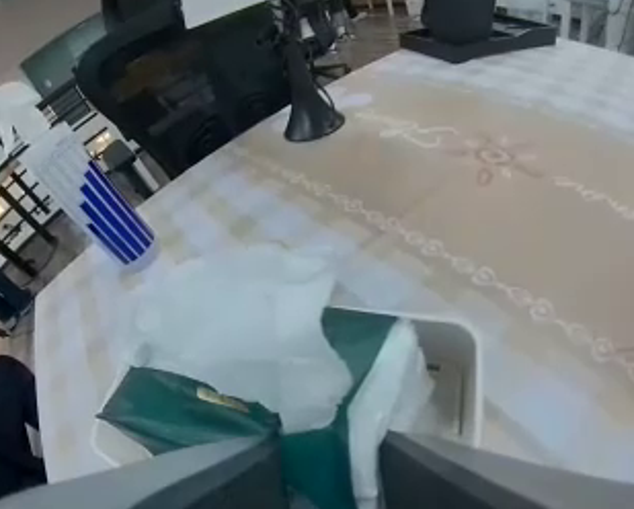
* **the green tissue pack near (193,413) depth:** 10.6 centimeters
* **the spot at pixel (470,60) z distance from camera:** 53.0 centimeters
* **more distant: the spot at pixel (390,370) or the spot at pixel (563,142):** the spot at pixel (563,142)
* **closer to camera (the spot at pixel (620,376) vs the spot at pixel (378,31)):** the spot at pixel (620,376)
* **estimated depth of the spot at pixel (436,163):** 33.3 centimeters
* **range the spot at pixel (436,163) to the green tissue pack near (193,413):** 33.4 centimeters
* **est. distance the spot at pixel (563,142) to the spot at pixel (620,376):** 28.9 centimeters
